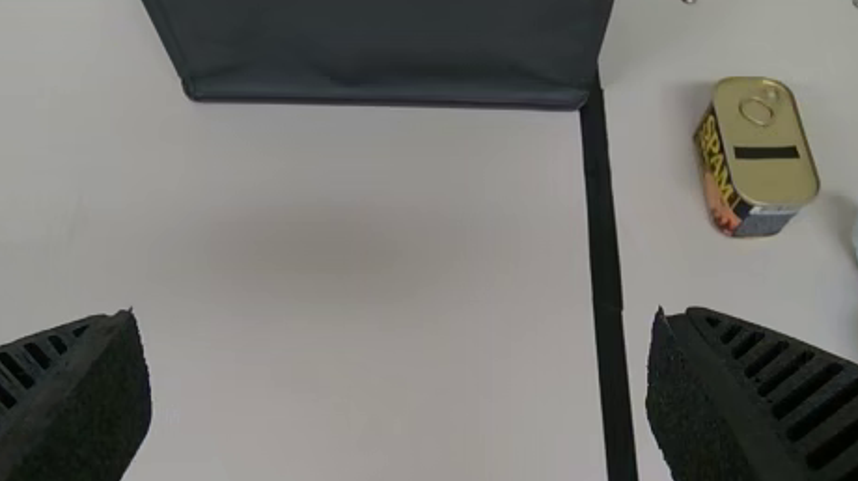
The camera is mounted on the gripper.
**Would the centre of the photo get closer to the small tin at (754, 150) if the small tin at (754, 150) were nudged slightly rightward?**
No.

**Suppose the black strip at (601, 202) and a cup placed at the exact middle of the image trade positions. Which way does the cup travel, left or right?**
Right.

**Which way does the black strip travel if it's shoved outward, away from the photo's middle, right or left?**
Right.

